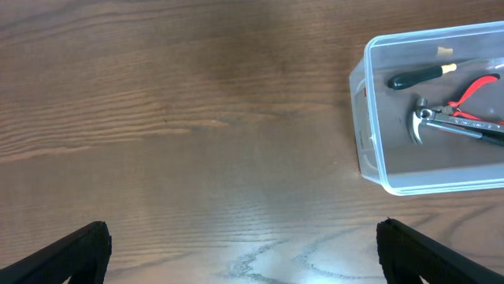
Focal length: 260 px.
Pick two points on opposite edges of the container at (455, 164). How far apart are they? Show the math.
Physical span ≈ 18.6 cm
Edge pixels: (425, 30), (437, 192)
Span in pixels = √((437 - 425)² + (192 - 30)²) = 162 px
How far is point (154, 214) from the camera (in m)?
0.395
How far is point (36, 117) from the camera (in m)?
0.413
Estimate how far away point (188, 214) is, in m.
0.393
